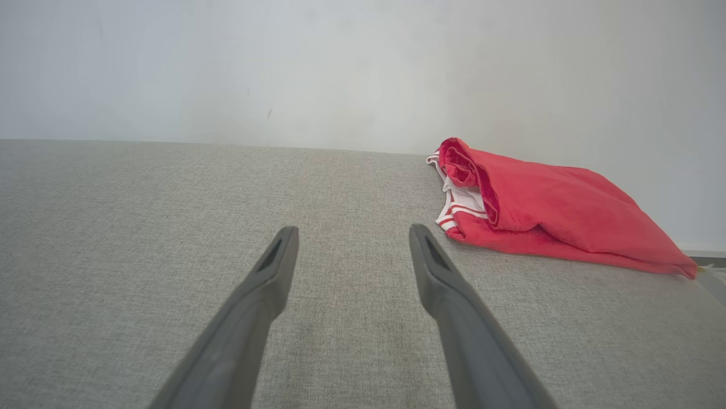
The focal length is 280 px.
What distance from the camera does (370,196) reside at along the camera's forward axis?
0.268m

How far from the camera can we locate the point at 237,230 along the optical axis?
0.700ft

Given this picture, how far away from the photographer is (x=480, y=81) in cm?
45.7

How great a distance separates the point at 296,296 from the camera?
17.2cm

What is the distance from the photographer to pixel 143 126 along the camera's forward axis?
0.509m

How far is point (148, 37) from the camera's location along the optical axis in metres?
0.426

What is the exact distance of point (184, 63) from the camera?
0.449 m

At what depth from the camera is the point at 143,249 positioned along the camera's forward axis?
0.191 meters

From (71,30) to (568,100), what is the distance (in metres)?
0.840

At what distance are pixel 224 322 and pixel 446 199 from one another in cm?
24.4

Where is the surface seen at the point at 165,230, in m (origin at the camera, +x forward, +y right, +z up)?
(0.208, -0.152, -0.004)

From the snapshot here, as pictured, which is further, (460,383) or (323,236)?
(323,236)

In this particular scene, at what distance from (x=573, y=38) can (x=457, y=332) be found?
1.832ft

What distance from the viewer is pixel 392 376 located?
142mm

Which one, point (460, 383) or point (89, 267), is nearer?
point (460, 383)

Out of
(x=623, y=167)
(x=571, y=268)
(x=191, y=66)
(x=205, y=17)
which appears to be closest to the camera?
(x=571, y=268)

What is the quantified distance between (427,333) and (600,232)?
177mm

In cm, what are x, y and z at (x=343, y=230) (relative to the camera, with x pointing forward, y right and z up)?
(22.3, -1.7, -0.5)

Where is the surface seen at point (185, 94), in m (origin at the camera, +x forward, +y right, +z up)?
(0.476, -0.313, 0.228)

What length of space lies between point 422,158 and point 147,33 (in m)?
0.478

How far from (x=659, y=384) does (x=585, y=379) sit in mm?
47

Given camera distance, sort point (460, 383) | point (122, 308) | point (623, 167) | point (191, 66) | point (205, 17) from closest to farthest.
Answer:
point (460, 383) < point (122, 308) < point (205, 17) < point (191, 66) < point (623, 167)

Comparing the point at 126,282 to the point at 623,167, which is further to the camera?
the point at 623,167
